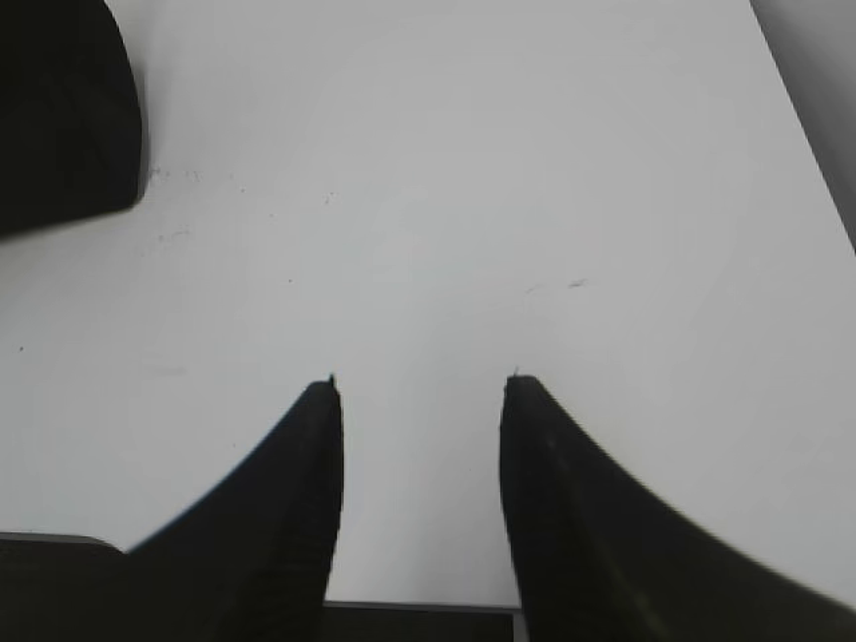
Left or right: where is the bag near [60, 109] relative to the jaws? Left
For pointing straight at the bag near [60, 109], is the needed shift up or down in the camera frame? Up
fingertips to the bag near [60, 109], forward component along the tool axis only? 24.5 cm
